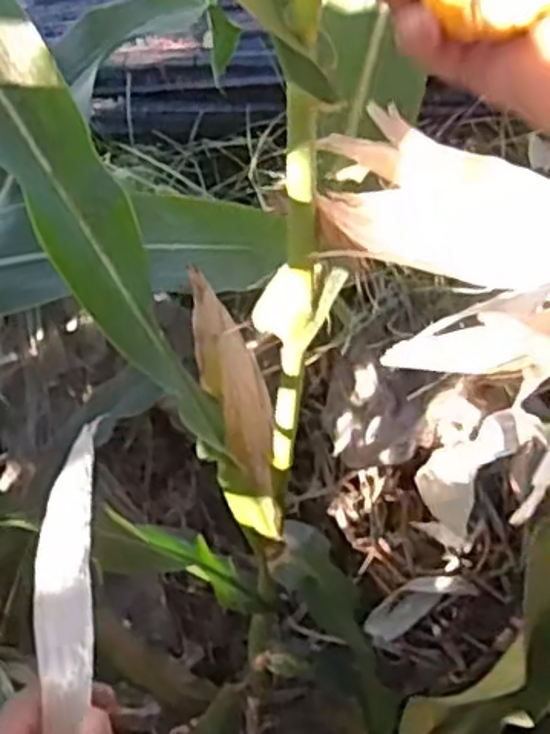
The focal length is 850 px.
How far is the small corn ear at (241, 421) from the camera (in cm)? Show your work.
Opposite edges: (201, 274), (261, 538)
Physical size ≈ 21.2 cm
Size in pixels = √((261 - 201)² + (538 - 274)²) = 271 px
Depth = focal length × physical size / size in pixels = 850 × 21.2 / 271 = 66.5 cm
